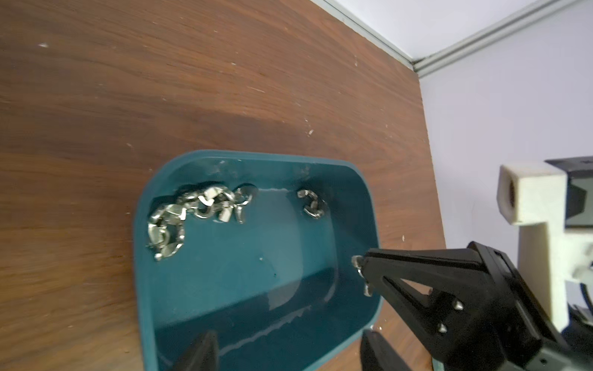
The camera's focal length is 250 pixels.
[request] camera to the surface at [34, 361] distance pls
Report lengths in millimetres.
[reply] approx. 140mm
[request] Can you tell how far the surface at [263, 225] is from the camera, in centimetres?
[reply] approx. 26.3cm
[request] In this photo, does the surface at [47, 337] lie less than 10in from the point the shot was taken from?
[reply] yes
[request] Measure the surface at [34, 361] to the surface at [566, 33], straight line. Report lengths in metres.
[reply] approx. 0.889m
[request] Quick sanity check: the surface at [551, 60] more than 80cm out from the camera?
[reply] no
